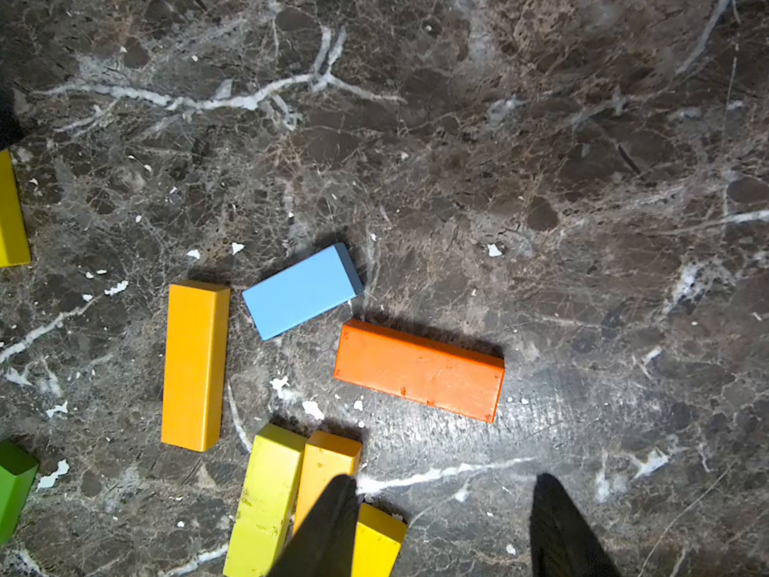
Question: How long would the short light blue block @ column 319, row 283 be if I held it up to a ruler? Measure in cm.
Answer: Roughly 6.2 centimeters.

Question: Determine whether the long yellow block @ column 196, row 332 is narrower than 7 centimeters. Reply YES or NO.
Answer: YES

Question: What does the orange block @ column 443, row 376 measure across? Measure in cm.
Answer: 3.1 centimeters or so.

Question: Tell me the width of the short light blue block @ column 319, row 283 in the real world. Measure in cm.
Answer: Probably around 2.7 centimeters.

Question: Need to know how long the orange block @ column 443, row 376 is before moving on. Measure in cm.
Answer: 8.8 centimeters or so.

